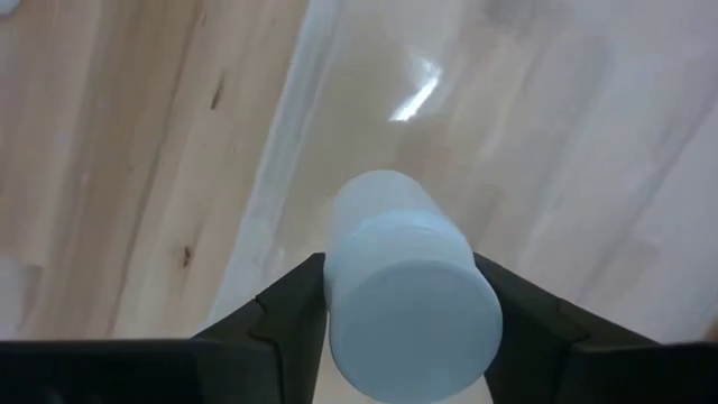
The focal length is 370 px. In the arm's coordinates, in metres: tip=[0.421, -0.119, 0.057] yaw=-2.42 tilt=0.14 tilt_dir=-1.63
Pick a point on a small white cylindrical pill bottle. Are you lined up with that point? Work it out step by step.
Small white cylindrical pill bottle: at (404, 296)
Spot straight below the gripper: (395, 266)
Error right in the image ≈ -0.006 m (as if seen from straight overhead; perspective puts the point's pixel right of the landing spot)
Error up in the image ≈ 0.010 m (as if seen from straight overhead; perspective puts the point's pixel below the landing spot)
Image right, in the arm's axes = (cos(yaw), sin(yaw)) = (cos(-2.42), sin(-2.42)) = (-0.751, -0.661)
Image up, in the arm's axes = (-sin(yaw), cos(yaw)) = (0.661, -0.751)
Move = error right * image right + error up * image up = -0.006 * (-0.751, -0.661) + 0.010 * (0.661, -0.751) = (0.011, -0.004) m
New position = tip + move = (0.421, -0.119) + (0.011, -0.004) = (0.432, -0.123) m
Distance to move = sqrt(0.011^2 + (-0.004)^2) = 0.012 m
Lined up (within 0.02 m)? 0.012 < 0.02, so yes
